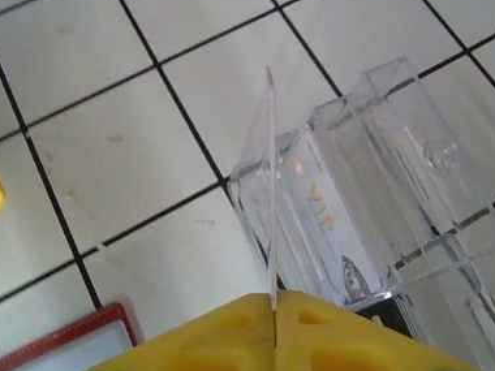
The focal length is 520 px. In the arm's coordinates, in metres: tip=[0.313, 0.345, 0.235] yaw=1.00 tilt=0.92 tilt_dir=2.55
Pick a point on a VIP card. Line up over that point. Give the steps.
VIP card: pixel (317, 205)
Spot straight below the gripper: (260, 364)
Error right in the picture ≈ 0.031 m
Error up in the picture ≈ 0.076 m
Picture right, in the arm's axes = (cos(yaw), sin(yaw)) = (cos(1.00), sin(1.00)) = (0.540, 0.841)
Picture up, in the arm's axes = (-sin(yaw), cos(yaw)) = (-0.841, 0.540)
Move = error right * picture right + error up * picture up = 0.031 * (0.540, 0.841) + 0.076 * (-0.841, 0.540) = (-0.047, 0.067) m
Target = tip + move = (0.313, 0.345) + (-0.047, 0.067) = (0.266, 0.412) m
Length of the move = sqrt((-0.047)^2 + 0.067^2) = 0.082 m
Lined up to begin with (within 0.02 m)? 0.082 >= 0.02, so no
